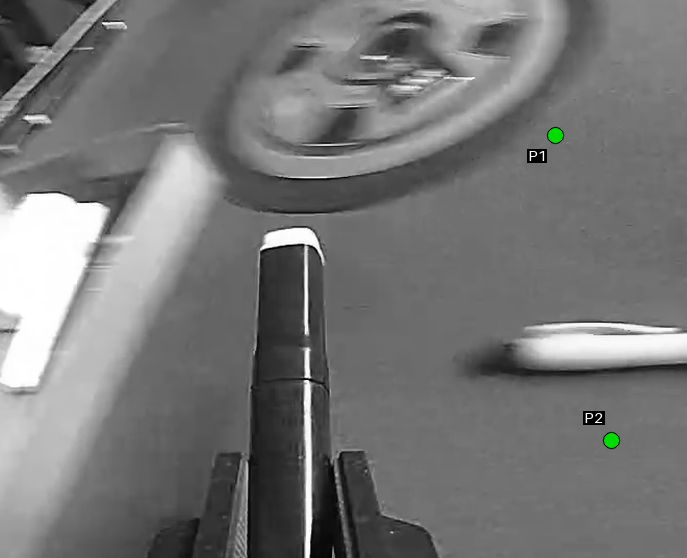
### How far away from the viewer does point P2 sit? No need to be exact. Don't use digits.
One hundred sixty-three millimetres

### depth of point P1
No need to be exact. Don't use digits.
Two hundred forty-one millimetres

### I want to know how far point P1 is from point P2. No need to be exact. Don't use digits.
One hundred twenty-eight millimetres

